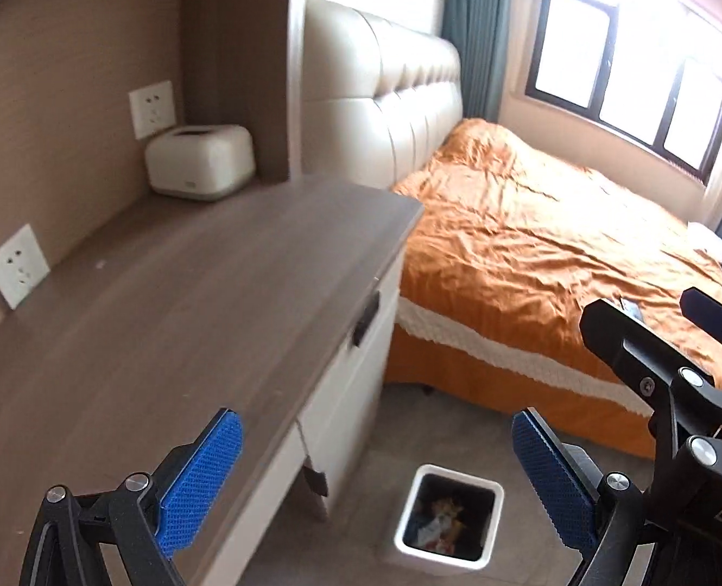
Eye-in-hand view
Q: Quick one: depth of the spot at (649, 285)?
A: approx. 0.83m
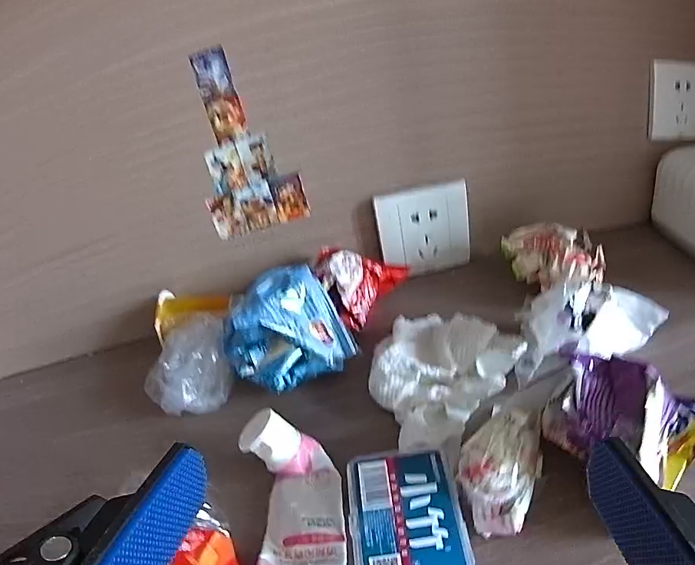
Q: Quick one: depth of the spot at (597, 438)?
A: approx. 0.19m
